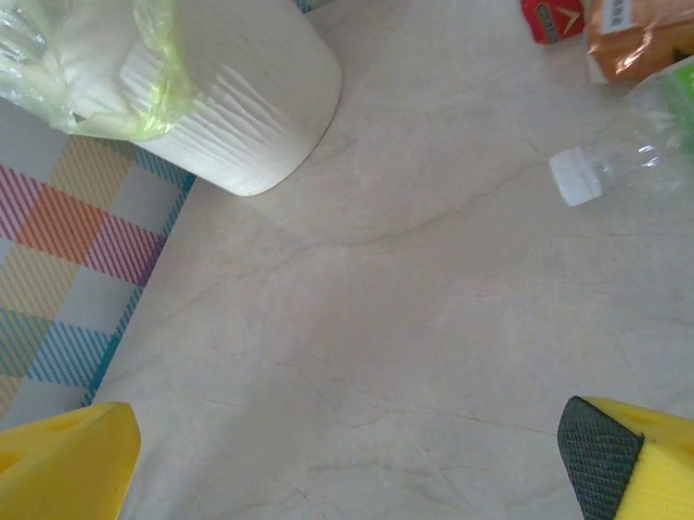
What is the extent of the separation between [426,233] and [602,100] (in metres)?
0.150

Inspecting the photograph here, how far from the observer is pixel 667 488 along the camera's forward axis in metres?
0.064

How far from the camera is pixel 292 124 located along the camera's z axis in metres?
0.451

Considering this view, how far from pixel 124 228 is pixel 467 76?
0.548 m

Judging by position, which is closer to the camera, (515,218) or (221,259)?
(515,218)

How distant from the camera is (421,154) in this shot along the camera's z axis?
37.5 cm

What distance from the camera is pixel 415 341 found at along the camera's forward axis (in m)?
0.308

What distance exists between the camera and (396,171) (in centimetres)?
38.7

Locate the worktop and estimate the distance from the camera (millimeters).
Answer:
(380, 325), 334 millimeters

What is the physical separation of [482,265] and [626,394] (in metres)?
0.114

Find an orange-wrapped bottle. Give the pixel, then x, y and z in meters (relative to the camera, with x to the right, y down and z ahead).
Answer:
(634, 43), at (0.164, -0.122, 0.236)

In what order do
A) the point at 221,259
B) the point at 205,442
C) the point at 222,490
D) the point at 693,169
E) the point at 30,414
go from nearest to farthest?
the point at 693,169
the point at 222,490
the point at 205,442
the point at 221,259
the point at 30,414

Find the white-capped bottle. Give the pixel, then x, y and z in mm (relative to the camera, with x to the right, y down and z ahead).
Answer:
[624, 163], at (148, -52, 221)

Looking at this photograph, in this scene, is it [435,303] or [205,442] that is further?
[205,442]

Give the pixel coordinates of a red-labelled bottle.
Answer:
(553, 16)

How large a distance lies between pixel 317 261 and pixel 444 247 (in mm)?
133

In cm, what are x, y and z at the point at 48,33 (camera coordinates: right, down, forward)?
(-21.5, -16.8, 31.0)

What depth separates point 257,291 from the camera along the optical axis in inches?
17.74

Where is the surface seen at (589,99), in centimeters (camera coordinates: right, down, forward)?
(17.2, -11.3, 29.3)

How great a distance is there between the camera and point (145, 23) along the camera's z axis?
318mm

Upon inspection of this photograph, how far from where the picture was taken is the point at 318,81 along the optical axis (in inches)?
18.11
